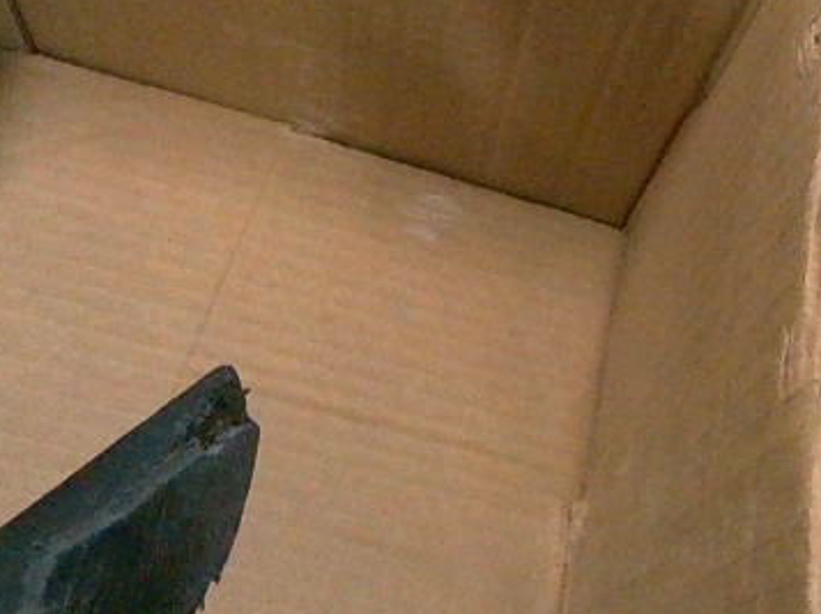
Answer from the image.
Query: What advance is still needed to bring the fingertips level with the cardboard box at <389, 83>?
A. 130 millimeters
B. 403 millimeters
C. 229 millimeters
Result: C.
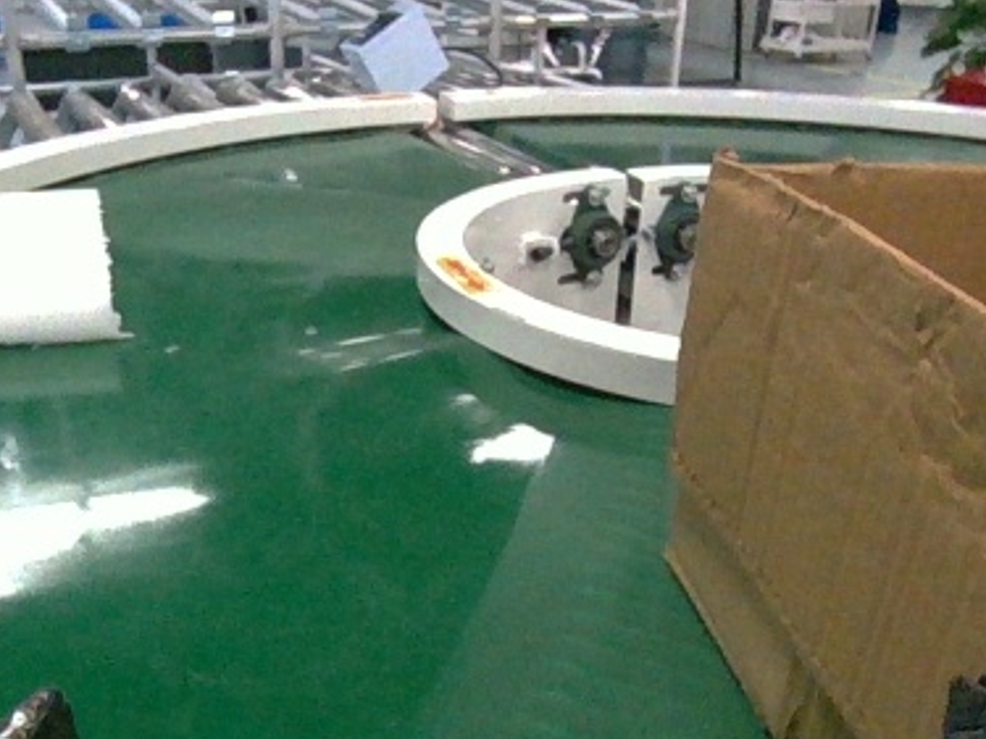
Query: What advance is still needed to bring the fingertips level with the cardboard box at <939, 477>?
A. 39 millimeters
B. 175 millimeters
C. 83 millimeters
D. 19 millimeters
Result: B.
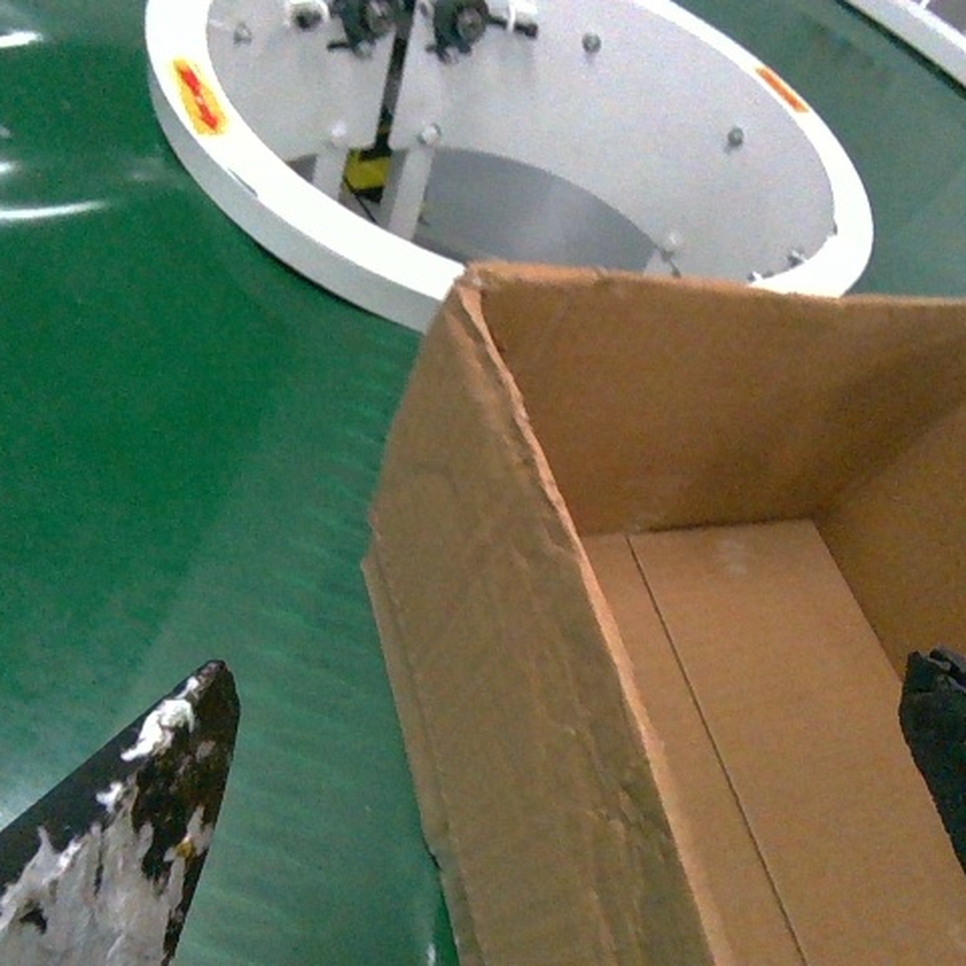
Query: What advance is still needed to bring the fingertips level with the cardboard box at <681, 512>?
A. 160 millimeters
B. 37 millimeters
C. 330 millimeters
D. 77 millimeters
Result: C.
